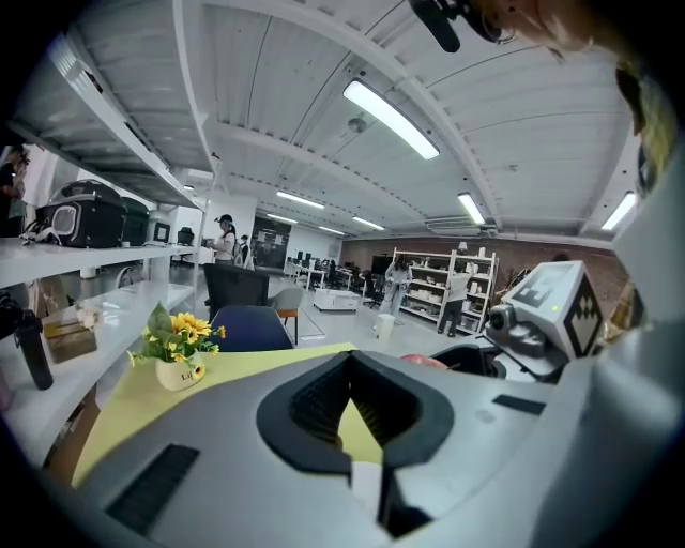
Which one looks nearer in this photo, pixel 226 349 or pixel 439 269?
pixel 226 349

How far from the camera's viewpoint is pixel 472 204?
7.120 feet

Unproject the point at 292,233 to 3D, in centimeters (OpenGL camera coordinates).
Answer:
(-166.9, 125.0, -496.9)

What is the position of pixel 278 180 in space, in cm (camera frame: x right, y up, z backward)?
(-165.1, 231.6, -356.6)

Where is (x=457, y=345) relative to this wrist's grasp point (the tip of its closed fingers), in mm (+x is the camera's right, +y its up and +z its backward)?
(120, -29, -43)

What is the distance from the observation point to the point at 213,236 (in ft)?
13.699

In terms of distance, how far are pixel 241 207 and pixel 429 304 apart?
21.090ft

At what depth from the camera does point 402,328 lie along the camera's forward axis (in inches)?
128.65

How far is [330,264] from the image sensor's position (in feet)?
16.324

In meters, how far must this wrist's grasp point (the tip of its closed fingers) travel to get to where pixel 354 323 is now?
3.124

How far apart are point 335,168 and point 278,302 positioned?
8.152ft

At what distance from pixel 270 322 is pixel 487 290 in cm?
401.8

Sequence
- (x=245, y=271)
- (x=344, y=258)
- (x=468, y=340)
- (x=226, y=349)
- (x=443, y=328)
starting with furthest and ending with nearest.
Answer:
(x=344, y=258)
(x=443, y=328)
(x=245, y=271)
(x=226, y=349)
(x=468, y=340)

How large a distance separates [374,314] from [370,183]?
3028mm

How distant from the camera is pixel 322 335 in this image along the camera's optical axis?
7.699ft

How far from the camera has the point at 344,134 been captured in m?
1.620

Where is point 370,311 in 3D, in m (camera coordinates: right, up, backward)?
(0.671, -1.016, -4.097)

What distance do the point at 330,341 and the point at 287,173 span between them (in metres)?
3.547

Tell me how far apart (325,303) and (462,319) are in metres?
3.155

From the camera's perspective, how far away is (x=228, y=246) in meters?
2.015

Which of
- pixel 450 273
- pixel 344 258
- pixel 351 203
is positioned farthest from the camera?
pixel 344 258

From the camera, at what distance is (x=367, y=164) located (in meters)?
2.511

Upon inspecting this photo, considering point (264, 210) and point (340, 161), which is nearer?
point (340, 161)

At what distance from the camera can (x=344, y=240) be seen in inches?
236.12

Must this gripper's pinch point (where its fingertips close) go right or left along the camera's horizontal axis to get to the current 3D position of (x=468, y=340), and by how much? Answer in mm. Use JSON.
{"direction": "right", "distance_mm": 134}

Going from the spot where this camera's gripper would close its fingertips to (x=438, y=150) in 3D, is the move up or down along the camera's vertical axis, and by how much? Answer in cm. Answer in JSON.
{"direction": "up", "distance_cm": 139.7}
